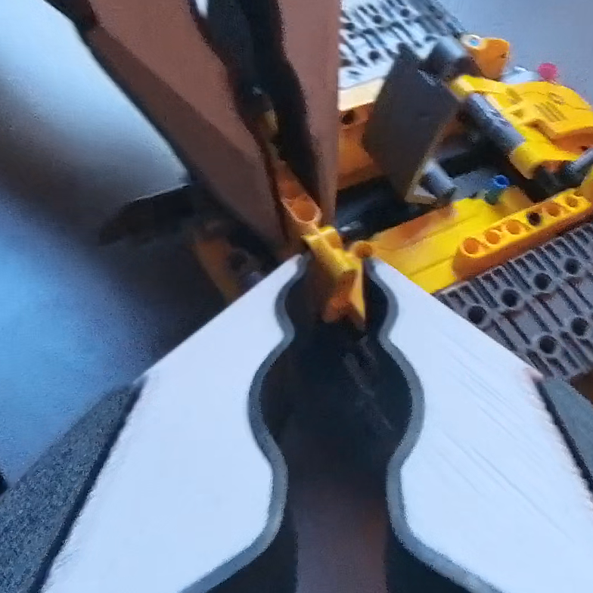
1. In this picture, how far from the camera is the dozer located at (523,183)? Answer in mm.
About 184 millimeters.
2. How far is the point at (61,476) from where the picture was taken? Answer in mm.
About 81 millimeters.
3. Estimate how far from the lens the point at (320,205) is. Answer in mm.
About 158 millimeters.
4. How far from the camera would you say the point at (20,507) is? Answer in mm.
About 77 millimeters.
5. Please give distance of the point at (563,183) from the dozer located at (523,183). Answer in mm.
About 12 millimeters.
6. The point at (563,183) is less than 100 millimeters from camera, true?
No.
7. how far away is the point at (132,143) from the camera in this shot
Answer in mm.
About 247 millimeters.
8. How far into the scene is the point at (405,109), counting from the camera? Answer in mm.
About 160 millimeters.
